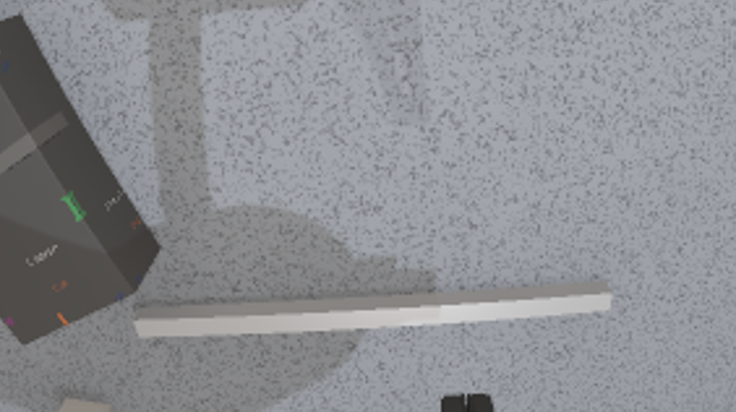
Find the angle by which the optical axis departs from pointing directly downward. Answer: 25°.
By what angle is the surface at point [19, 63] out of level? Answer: 90°.
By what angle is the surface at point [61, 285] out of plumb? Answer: 90°.
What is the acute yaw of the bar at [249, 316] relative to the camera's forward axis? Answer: 87°.
